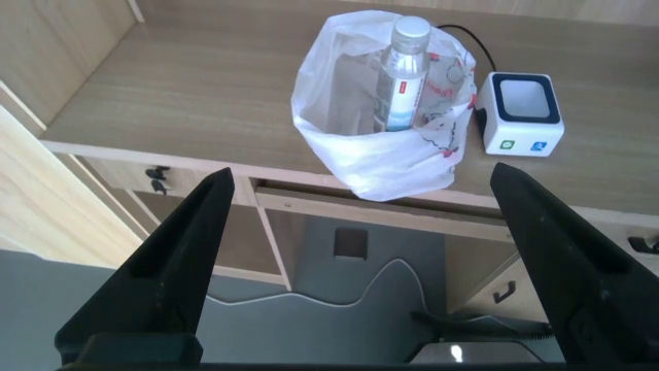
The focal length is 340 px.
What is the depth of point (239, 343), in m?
0.995
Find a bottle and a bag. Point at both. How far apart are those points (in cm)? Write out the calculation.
Bottle: at (404, 62), depth ≈ 36.0 cm
Bag: at (392, 165), depth ≈ 40.5 cm
Offset across the image ≈ 10.6 cm
Depth offset = 40.5 - 36.0 = 4.5 cm
Straight-line distance = √(offset across the image² + depth offset²) = √(10.6² + 4.5²) = 11.5 cm
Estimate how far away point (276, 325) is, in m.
1.021
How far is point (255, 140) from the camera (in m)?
0.506
